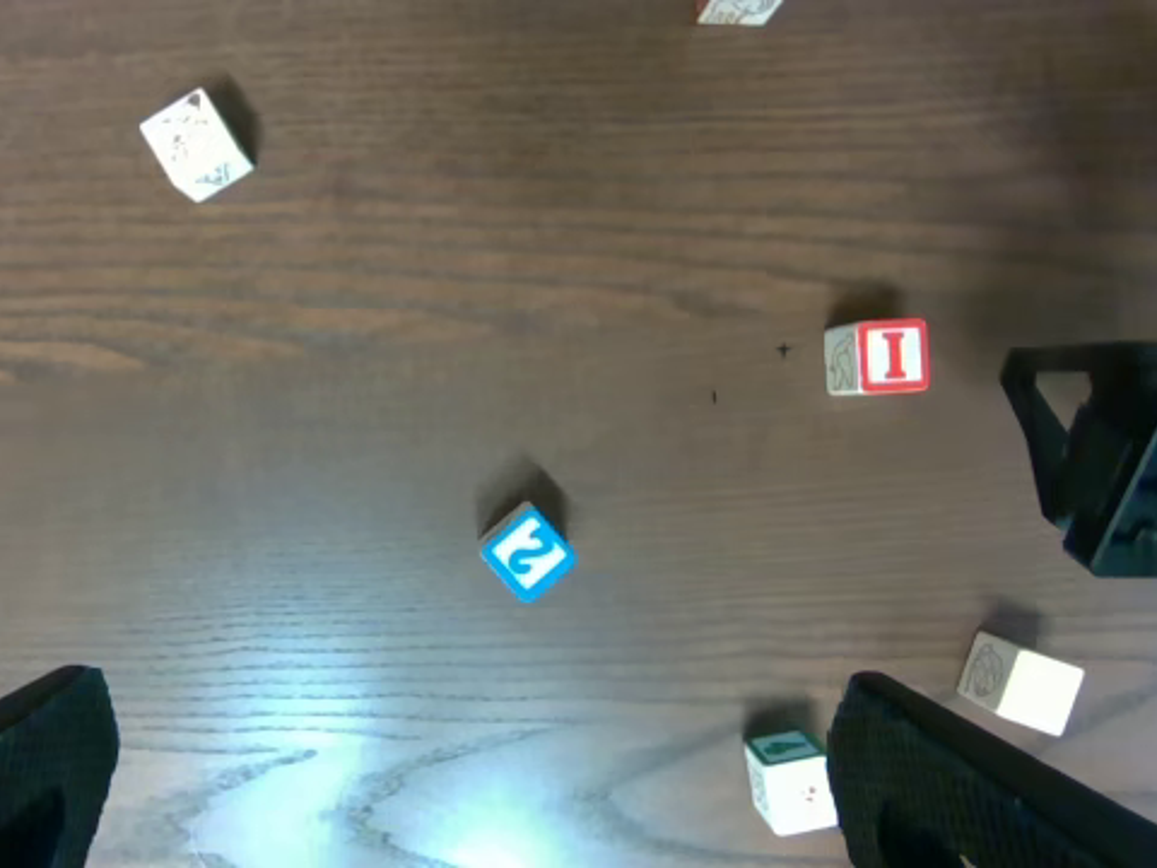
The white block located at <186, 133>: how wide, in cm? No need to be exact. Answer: about 3 centimeters
